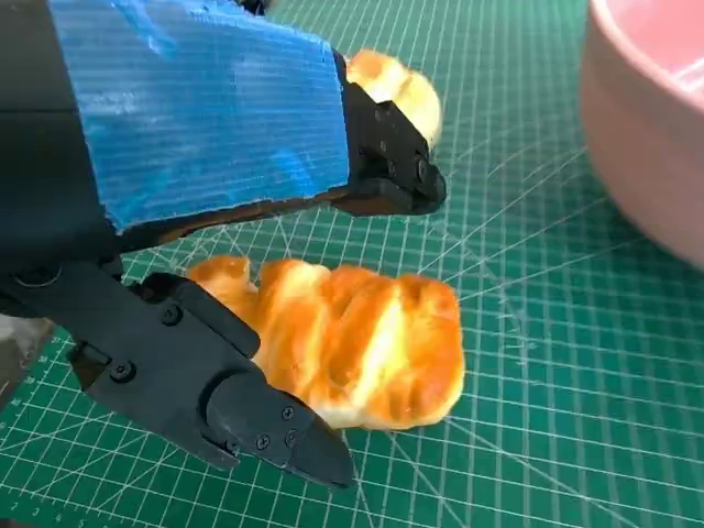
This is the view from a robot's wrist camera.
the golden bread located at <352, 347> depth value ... 15.0 centimeters.
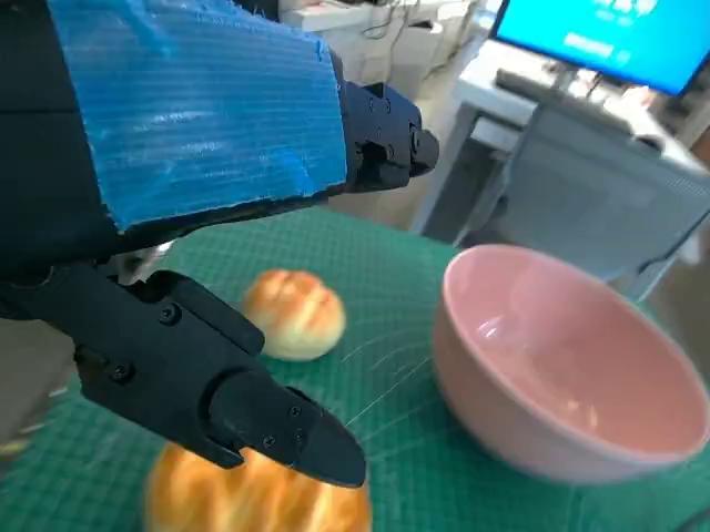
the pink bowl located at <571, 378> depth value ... 37.1 centimeters.
